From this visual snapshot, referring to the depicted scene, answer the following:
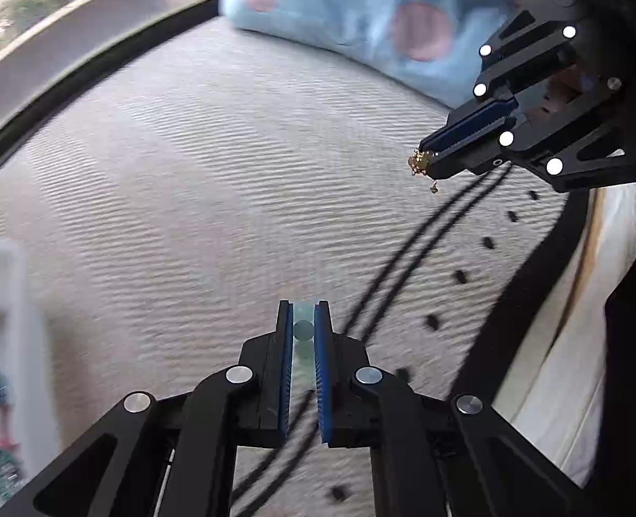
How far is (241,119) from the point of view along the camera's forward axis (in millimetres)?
336

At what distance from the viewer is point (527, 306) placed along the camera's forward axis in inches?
9.48

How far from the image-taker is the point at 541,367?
21.8 centimetres

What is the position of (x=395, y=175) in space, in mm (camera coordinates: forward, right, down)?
(301, 75, -78)

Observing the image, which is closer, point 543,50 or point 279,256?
point 543,50

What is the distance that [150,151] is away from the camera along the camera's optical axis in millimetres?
317

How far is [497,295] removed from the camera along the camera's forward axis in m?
0.246

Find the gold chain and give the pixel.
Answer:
[421, 164]

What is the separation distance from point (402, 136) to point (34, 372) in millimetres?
435

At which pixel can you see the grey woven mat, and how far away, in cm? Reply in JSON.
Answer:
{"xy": [194, 180], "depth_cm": 29.7}

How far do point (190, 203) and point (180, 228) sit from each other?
1.11 inches

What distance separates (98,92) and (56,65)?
0.403ft

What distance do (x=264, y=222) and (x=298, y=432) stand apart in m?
0.170

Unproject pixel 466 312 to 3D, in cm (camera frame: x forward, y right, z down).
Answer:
(24.0, 11.8, 4.4)

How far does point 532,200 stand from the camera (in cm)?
29.2

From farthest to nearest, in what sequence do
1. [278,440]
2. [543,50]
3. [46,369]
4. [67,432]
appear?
[46,369]
[67,432]
[543,50]
[278,440]

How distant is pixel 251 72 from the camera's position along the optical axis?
0.382 m

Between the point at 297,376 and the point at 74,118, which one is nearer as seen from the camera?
the point at 297,376

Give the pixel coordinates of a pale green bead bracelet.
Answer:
(303, 329)

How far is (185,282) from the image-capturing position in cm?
25.0
